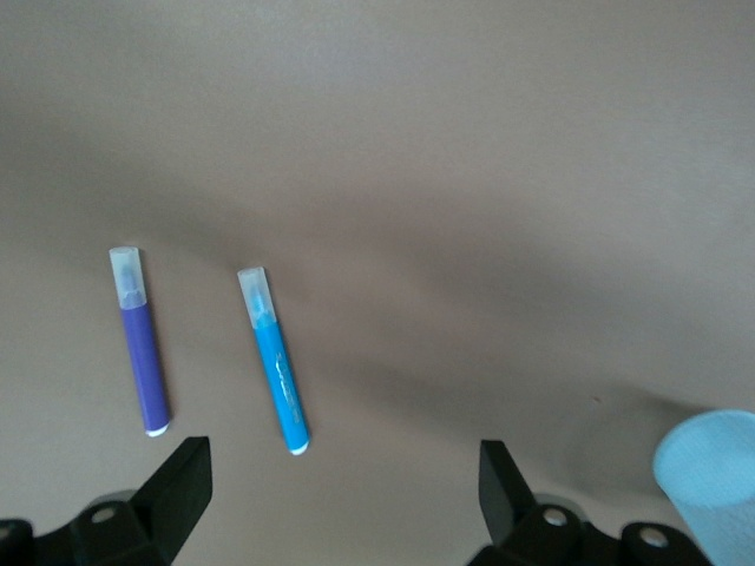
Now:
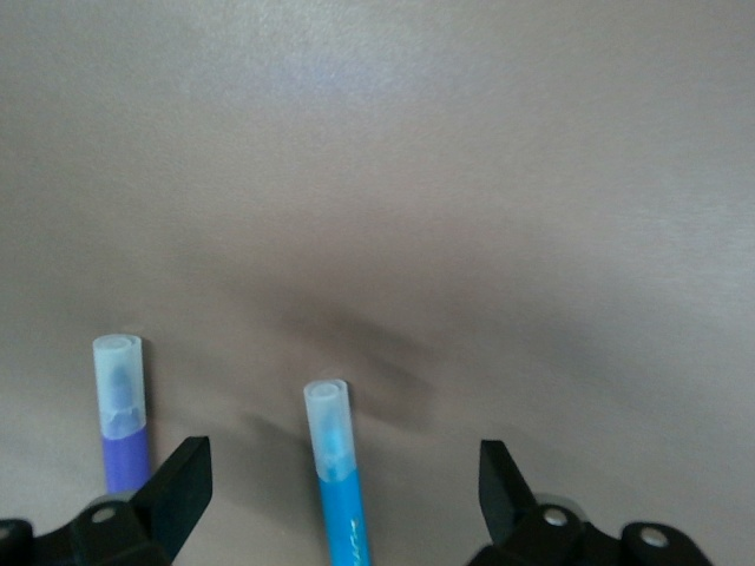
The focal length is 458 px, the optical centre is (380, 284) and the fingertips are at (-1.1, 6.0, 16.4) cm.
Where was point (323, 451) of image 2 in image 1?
[252, 309]
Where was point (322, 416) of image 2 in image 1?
[249, 287]
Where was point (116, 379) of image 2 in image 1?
[124, 272]
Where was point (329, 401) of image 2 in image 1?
[251, 277]
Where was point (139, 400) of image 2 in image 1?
[141, 286]
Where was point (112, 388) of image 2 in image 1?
[123, 277]
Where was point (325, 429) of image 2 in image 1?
[252, 295]
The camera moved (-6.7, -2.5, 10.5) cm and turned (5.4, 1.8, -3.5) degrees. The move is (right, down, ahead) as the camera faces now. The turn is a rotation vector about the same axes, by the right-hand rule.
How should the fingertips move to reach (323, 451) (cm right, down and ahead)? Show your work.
Same point in image 1: (252, 309)
Lens distortion: small
Without the rotation = (252, 309) rotated by (-5.4, -1.8, 3.5) degrees = (232, 345)
Shift in y = 345 − 451 = -106 px
Pixels from centre = 345 − 284 = 61 px
Depth = (focal length × move down − pixels from centre × move ahead) / shift = (458 × (-2.5) − 61 × 10.5) / (-106) = (-1145 − 640.5) / (-106) = -1785.5 / (-106) = 16.8 cm
Right of the camera = (x − centre x) × depth / focal length = (323 − 380) × 16.8 / 458 = -2.1 cm
Down from the camera = (y − centre y) × depth / focal length = (451 − 284) × 16.8 / 458 = 6.1 cm
From the fingertips = (right, down, depth) − fingertips = (-2.1, 6.1, 16.8) − (-1.1, 6.0, 16.4) = (-1.0, 0.1, 0.4) cm
If I closed now, would that point be between the fingertips? yes
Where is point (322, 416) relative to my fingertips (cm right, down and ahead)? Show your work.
Same point in image 1: (249, 287)
Lens distortion: small
Without the rotation = (249, 287) rotated by (-5.4, -1.8, 3.5) degrees = (231, 322)
Shift in y = 322 − 416 = -94 px
Pixels from centre = 322 − 284 = 38 px
Depth = (focal length × move down − pixels from centre × move ahead) / shift = (458 × (-2.5) − 38 × 10.5) / (-94) = (-1145 − 399) / (-94) = -1544 / (-94) = 16.4 cm
Right of the camera = (x − centre x) × depth / focal length = (322 − 380) × 16.4 / 458 = -2.1 cm
Down from the camera = (y − centre y) × depth / focal length = (416 − 284) × 16.4 / 458 = 4.7 cm
From the fingertips = (right, down, depth) − fingertips = (-2.1, 4.7, 16.4) − (-1.1, 6.0, 16.4) = (-1.0, -1.3, 0.0) cm
If I closed now, would that point be between the fingertips? maybe
